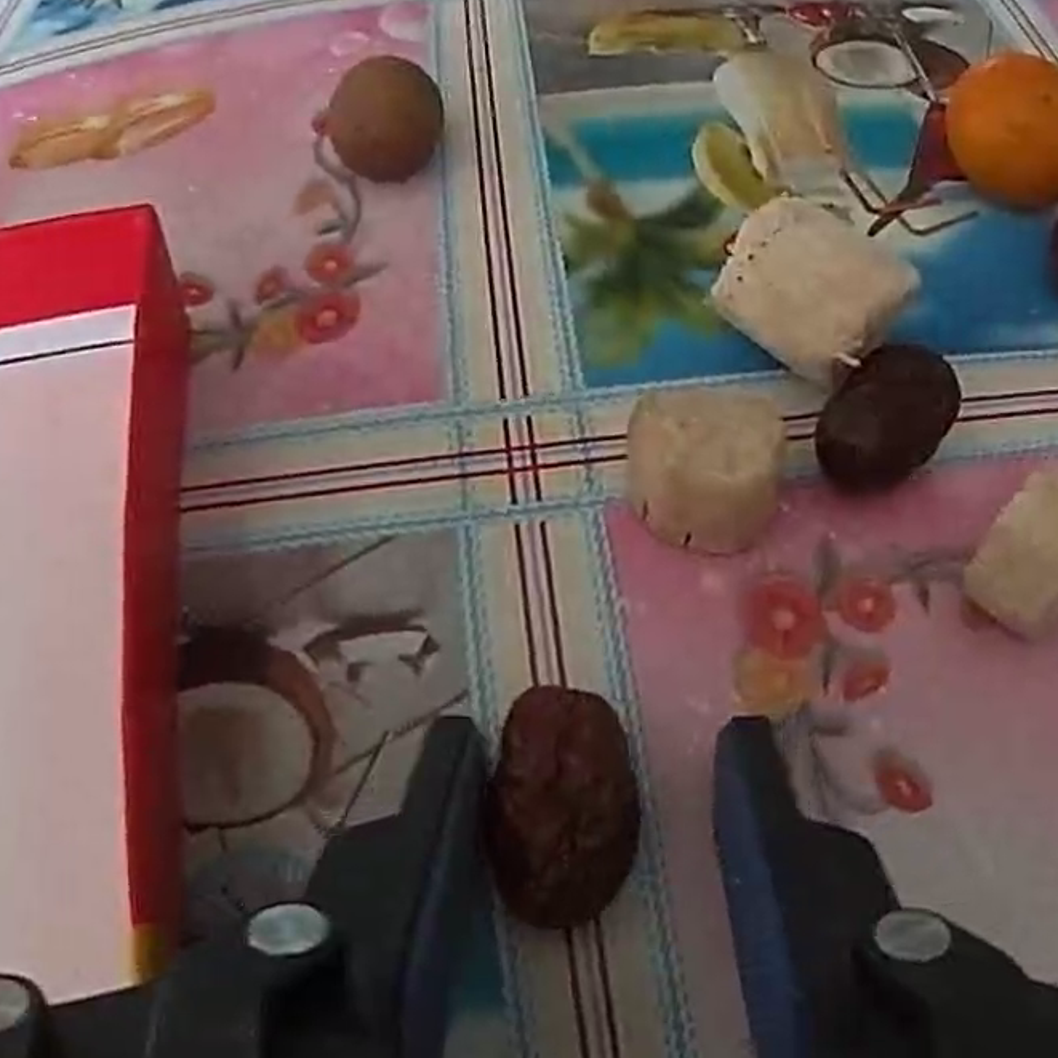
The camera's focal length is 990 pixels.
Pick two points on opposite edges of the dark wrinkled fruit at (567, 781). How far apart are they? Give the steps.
Actual size: about 3.0 cm
Endpoints: (548, 931), (580, 689)
Size in the image = sqrt((580 - 548)^2 + (931 - 689)^2) = 244 px
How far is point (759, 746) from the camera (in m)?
0.112
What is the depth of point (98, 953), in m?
0.107
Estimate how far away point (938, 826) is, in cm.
12.3
